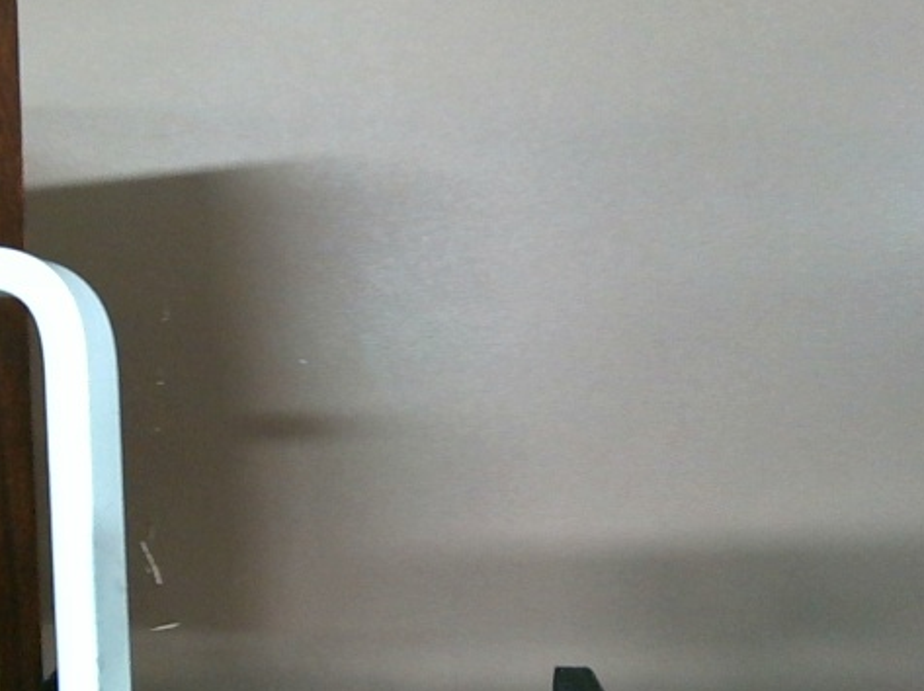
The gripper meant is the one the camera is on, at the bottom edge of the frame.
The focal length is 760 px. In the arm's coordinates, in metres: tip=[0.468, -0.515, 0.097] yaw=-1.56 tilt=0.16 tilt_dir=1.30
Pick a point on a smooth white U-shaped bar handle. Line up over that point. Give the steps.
Smooth white U-shaped bar handle: pixel (71, 321)
Going straight down, the gripper lands at: (397, 559)
Gap right in the picture: about -0.032 m
Gap up in the picture: about 0.077 m
Picture right, in the arm's axes = (cos(yaw), sin(yaw)) = (cos(-1.56), sin(-1.56)) = (0.011, -1.000)
Picture up, in the arm's axes = (-sin(yaw), cos(yaw)) = (1.000, 0.011)
Move = gap right * picture right + gap up * picture up = -0.032 * (0.011, -1.000) + 0.077 * (1.000, 0.011) = (0.077, 0.033) m
Target = tip + move = (0.468, -0.515) + (0.077, 0.033) = (0.545, -0.482) m
Distance to move = sqrt(0.077^2 + 0.033^2) = 0.084 m
Already lined up (within 0.02 m)? 0.084 >= 0.02, so no
